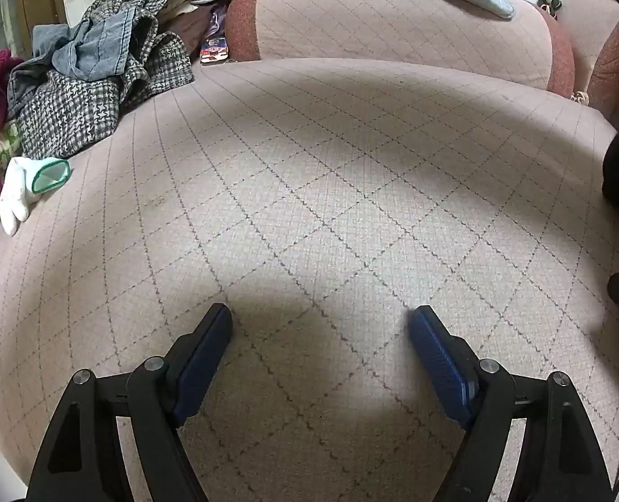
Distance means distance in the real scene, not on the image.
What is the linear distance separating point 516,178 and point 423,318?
15.7 centimetres

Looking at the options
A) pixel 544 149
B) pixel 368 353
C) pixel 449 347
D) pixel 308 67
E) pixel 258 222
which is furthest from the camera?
pixel 308 67

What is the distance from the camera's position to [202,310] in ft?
0.398

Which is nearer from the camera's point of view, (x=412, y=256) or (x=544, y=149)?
(x=412, y=256)

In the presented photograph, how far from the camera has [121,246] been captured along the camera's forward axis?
0.498 feet

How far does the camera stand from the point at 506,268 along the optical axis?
0.400 feet

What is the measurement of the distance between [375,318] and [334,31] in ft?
1.711

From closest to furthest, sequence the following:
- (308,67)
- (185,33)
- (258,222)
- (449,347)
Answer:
1. (449,347)
2. (258,222)
3. (308,67)
4. (185,33)

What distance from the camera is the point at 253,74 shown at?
1.161ft

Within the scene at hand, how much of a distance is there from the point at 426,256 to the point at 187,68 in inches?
21.08

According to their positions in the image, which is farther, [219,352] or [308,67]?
[308,67]

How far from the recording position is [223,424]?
0.287 feet

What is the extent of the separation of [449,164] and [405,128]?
5.8 centimetres

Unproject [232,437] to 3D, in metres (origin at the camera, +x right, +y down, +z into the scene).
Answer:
(-0.030, 0.070, 0.084)

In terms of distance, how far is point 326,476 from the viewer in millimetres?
74

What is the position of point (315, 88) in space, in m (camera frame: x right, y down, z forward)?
(0.005, -0.189, 0.283)

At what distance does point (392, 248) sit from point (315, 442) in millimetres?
98

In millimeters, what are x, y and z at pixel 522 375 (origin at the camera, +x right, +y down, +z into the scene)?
(93, 57, 87)

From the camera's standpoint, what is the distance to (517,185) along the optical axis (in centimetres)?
16.2

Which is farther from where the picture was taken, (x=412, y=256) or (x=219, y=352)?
(x=412, y=256)

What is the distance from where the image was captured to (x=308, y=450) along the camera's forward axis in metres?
0.081

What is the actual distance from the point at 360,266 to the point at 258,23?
55.1 cm

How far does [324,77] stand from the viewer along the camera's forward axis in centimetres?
30.8
